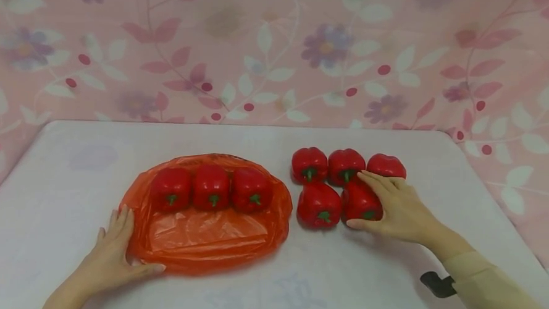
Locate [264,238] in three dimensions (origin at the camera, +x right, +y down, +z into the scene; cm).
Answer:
(-1.8, 16.3, 50.5)

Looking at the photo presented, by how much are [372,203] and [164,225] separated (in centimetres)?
36.8

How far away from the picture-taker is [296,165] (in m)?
0.576

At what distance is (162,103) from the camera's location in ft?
2.150

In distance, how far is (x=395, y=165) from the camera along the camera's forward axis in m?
0.584

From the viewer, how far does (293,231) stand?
529 millimetres

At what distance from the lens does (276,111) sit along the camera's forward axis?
0.694m

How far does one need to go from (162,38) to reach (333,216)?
0.476 metres

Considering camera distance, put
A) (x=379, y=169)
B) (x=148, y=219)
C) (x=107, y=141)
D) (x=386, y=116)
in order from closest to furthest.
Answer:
(x=148, y=219) → (x=379, y=169) → (x=107, y=141) → (x=386, y=116)

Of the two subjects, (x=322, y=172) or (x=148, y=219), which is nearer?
(x=148, y=219)

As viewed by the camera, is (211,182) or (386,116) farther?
(386,116)

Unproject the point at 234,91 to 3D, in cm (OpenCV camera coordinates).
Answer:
(-9.1, -15.7, 64.5)

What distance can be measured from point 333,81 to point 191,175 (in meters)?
0.373

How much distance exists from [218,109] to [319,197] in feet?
1.104

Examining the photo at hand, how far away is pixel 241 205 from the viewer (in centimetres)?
52.0

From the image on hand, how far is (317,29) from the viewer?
0.554 metres

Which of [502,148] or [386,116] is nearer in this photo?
[502,148]

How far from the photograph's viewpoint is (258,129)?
2.361 feet

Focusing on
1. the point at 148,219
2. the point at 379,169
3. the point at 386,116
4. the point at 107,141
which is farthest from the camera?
the point at 386,116

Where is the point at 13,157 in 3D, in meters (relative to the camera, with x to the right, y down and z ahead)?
(-0.546, 0.006, 0.552)

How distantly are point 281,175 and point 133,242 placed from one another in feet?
1.029

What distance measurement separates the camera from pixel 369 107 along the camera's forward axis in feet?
2.287

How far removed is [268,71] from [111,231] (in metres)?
0.451
